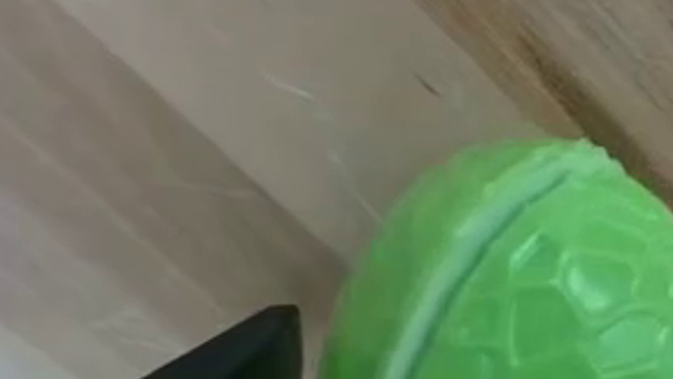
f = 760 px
The distance between the lens and pixel (583, 270) is 0.079 m.
The estimated depth of pixel (452, 268) from the camera is 0.082 m.
When pixel (424, 201) and pixel (145, 277) are compared by distance to the camera, the closer is pixel (424, 201).
